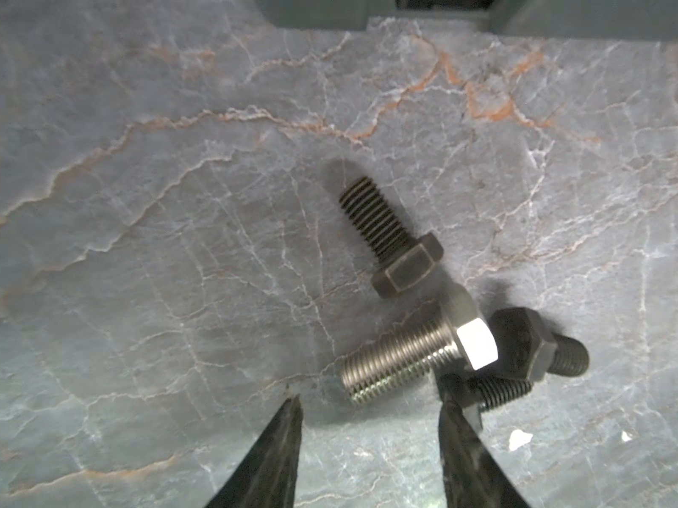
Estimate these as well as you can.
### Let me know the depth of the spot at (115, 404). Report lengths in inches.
4.2 in.

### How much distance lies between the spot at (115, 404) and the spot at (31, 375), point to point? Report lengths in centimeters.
2.7 cm.

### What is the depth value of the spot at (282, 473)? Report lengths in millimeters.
80 mm.

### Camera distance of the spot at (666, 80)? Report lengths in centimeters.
8.3 cm.

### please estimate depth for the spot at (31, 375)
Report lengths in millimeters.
105 mm.

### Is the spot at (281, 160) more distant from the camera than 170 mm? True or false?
False.

